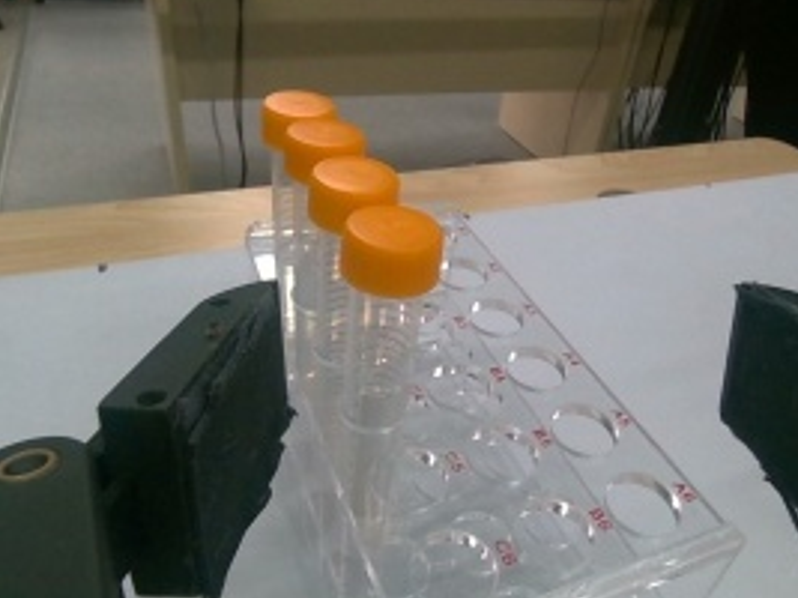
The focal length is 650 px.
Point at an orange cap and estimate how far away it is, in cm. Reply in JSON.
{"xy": [393, 234], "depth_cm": 13.0}
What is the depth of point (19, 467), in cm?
6.1
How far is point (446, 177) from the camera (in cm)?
47.9
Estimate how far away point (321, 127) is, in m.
0.172
